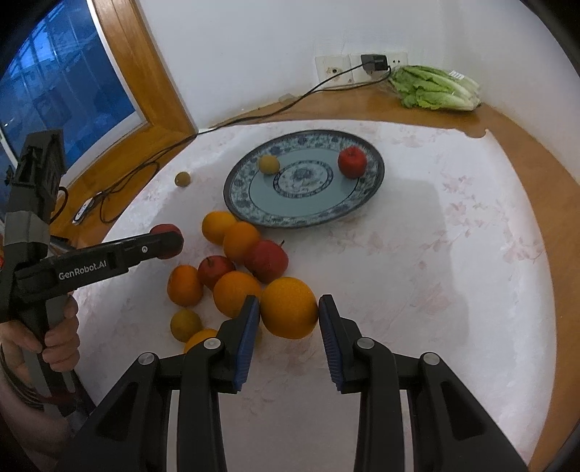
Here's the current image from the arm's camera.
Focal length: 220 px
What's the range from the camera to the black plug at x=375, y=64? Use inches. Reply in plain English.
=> It's 13.9 inches away.
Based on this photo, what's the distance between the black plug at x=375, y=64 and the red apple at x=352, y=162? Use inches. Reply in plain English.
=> Roughly 15.1 inches.
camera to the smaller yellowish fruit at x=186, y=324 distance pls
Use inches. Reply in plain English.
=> It's roughly 5.9 inches from the lens.
